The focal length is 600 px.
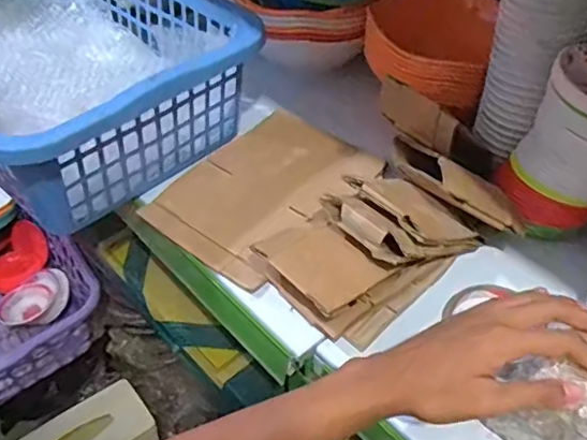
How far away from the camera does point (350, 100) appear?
0.811 metres

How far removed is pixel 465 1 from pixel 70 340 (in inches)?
28.37

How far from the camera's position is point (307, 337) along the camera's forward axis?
1.709 ft

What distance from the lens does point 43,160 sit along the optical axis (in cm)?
49.7

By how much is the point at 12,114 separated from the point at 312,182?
0.317m

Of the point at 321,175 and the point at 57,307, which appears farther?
the point at 57,307

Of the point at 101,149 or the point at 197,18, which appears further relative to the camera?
the point at 197,18

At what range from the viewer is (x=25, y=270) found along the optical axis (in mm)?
1012

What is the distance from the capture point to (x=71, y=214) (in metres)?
0.580

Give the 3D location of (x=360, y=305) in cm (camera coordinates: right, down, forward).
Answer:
(5.6, 7.2, 50.8)

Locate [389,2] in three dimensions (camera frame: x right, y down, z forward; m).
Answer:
(0.119, -0.271, 0.750)

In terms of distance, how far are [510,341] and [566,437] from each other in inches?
2.82

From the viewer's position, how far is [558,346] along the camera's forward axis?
0.398 metres

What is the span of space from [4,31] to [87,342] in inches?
18.49

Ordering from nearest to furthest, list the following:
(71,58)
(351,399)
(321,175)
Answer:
(351,399), (321,175), (71,58)

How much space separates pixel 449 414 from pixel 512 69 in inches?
13.76

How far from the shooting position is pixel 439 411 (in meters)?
0.395

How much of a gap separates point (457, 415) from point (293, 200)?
295 mm

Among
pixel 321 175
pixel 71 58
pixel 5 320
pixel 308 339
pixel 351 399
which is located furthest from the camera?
pixel 5 320

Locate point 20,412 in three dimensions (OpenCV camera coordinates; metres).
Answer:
(-0.424, 0.299, 0.924)

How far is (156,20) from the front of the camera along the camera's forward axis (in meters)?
0.746

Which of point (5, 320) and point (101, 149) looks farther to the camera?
point (5, 320)

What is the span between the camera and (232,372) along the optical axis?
64.5 centimetres
